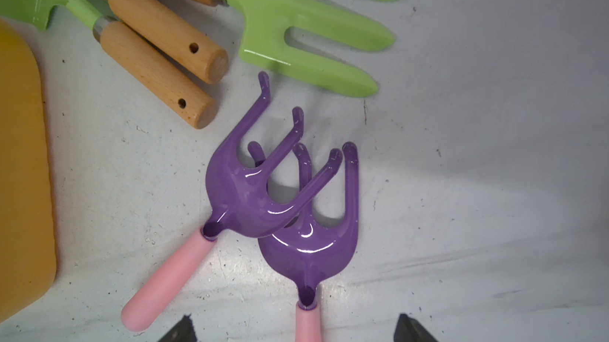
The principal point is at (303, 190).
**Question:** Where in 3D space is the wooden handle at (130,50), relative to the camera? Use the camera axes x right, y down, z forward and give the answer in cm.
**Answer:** (-10.6, -8.3, 15.8)

